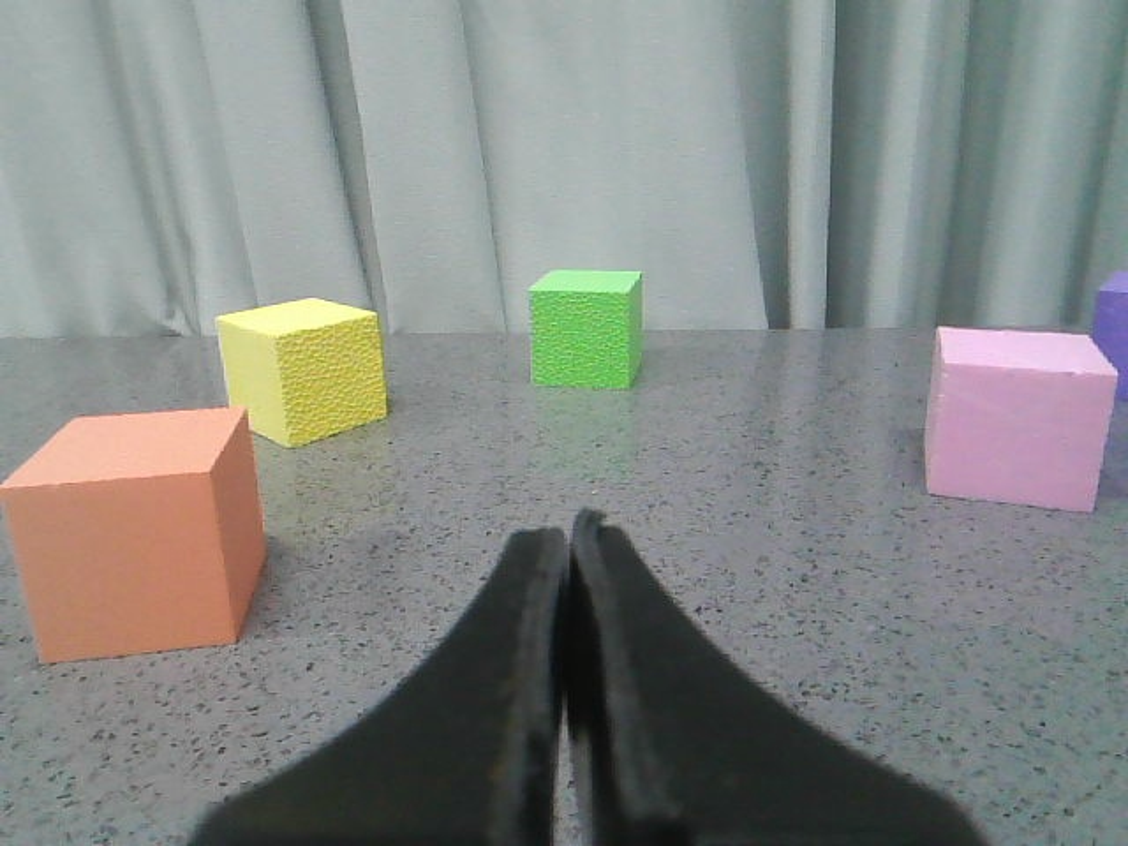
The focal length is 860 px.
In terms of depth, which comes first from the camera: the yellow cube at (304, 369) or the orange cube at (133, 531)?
The orange cube.

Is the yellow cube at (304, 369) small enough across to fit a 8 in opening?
Yes.

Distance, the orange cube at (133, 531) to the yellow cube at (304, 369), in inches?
7.1 in.

